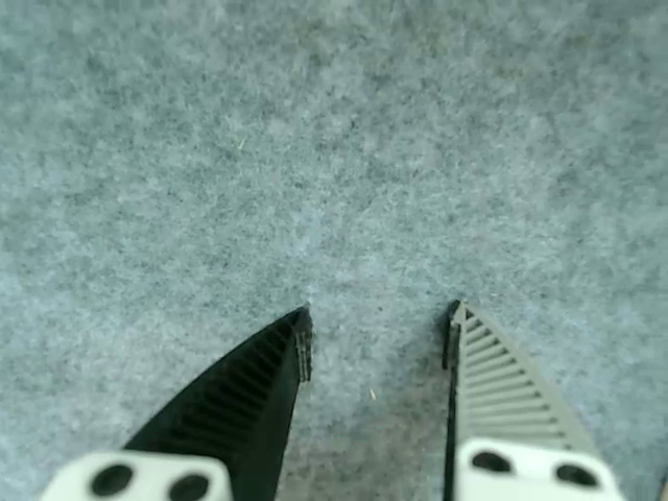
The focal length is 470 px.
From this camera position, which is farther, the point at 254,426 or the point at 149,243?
the point at 149,243

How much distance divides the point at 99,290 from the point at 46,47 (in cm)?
7.3

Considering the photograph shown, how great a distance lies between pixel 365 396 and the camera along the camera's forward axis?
0.157 metres

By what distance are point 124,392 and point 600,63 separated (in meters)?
0.178

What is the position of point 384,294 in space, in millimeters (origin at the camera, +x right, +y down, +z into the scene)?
(17, 15, 149)

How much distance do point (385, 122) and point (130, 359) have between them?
11.1 centimetres

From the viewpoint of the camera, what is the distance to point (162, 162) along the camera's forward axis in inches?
5.56

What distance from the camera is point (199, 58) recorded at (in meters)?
0.135

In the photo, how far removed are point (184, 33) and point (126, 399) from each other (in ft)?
0.384

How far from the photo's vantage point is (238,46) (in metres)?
0.134

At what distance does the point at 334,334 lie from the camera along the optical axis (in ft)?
0.500

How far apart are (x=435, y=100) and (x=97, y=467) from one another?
119mm

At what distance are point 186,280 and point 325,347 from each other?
0.049 meters

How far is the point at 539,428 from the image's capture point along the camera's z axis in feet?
0.258

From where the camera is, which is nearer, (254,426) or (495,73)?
(254,426)

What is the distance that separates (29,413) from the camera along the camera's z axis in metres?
0.161

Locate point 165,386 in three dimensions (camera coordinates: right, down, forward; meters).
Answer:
(-0.055, 0.046, 0.157)

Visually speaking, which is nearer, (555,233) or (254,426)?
(254,426)

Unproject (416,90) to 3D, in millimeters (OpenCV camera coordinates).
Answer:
(25, -45, 135)

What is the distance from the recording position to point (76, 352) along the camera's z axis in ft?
0.509

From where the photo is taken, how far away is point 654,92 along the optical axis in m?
0.133
